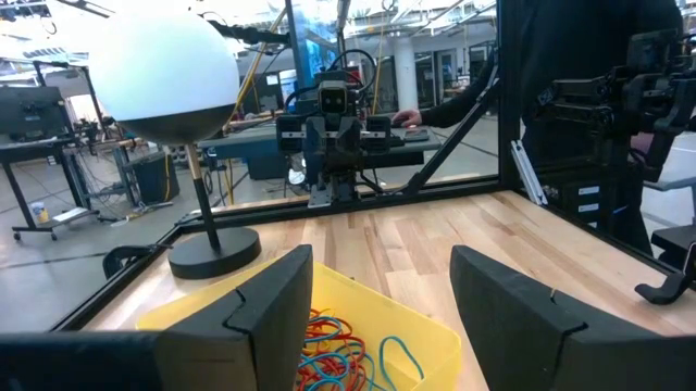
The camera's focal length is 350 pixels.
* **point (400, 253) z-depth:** 43 cm
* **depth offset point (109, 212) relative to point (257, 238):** 268 cm
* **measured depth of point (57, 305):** 189 cm
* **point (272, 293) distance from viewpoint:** 7 cm
